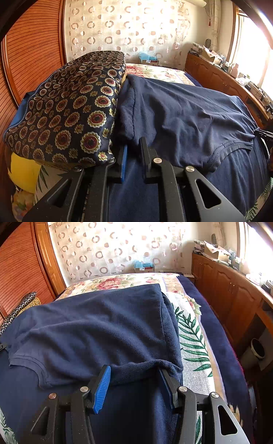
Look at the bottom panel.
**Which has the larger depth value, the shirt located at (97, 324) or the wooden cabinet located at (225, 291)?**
wooden cabinet

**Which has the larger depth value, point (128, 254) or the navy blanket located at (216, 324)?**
point (128, 254)

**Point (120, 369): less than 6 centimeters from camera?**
No.

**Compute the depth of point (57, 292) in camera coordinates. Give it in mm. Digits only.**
1085

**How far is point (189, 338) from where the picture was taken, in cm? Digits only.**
15.8

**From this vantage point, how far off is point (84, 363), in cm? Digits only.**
13.1

